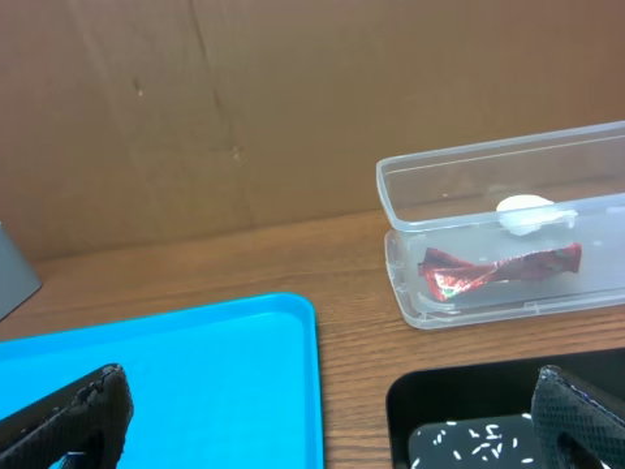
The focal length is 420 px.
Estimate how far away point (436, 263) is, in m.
0.355
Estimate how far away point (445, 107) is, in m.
0.565
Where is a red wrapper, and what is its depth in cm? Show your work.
Pixel: (498, 271)
Opposite edges: (419, 276), (577, 270)
Apparent size = √((577 − 419)² + (276 − 270)²) = 158 px
True size ≈ 13.3 cm
Depth = focal length × true size / apparent size = 420 × 13.3 / 158 = 35.4 cm
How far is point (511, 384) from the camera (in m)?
0.277
